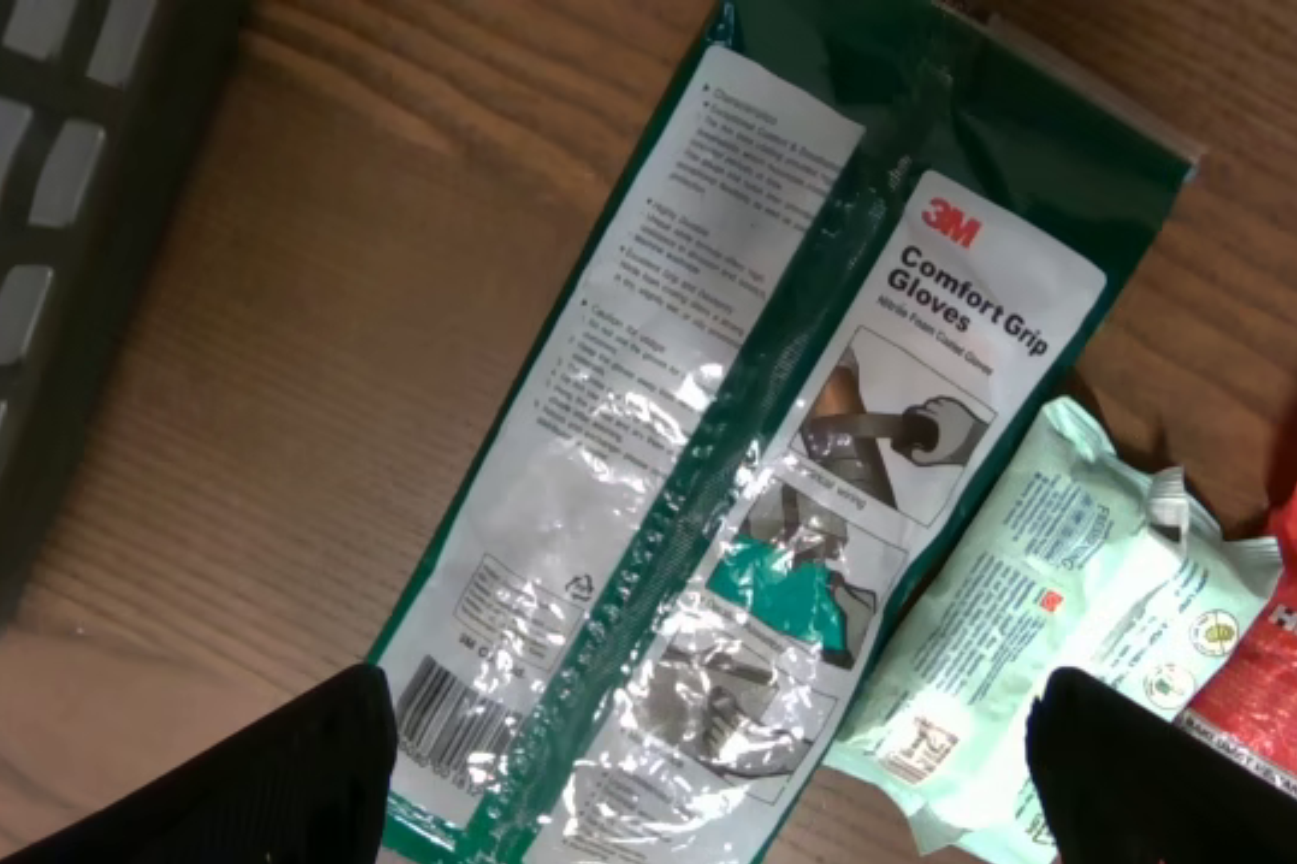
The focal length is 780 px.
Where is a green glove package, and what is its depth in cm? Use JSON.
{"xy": [879, 225], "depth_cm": 21.1}
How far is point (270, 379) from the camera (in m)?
0.24
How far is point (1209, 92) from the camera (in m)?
0.22
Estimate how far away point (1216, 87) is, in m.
0.22
